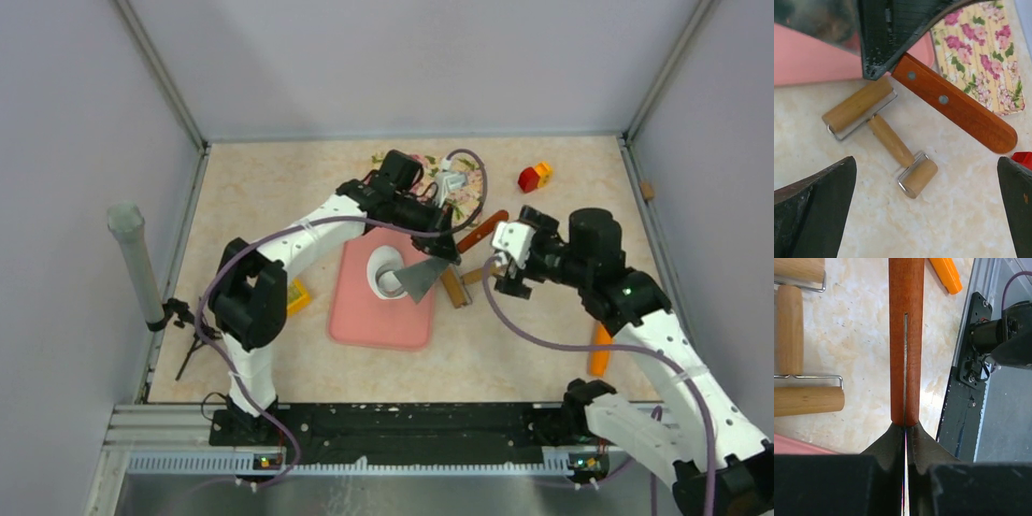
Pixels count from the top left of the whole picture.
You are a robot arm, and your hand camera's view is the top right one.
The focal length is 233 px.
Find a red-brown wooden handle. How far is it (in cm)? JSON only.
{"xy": [953, 107], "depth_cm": 18.4}
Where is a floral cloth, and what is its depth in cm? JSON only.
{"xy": [980, 54], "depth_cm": 48.2}
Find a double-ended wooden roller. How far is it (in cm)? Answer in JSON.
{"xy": [878, 129], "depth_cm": 33.5}
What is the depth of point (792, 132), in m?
0.30
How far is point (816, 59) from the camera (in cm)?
32.1
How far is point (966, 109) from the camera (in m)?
0.18
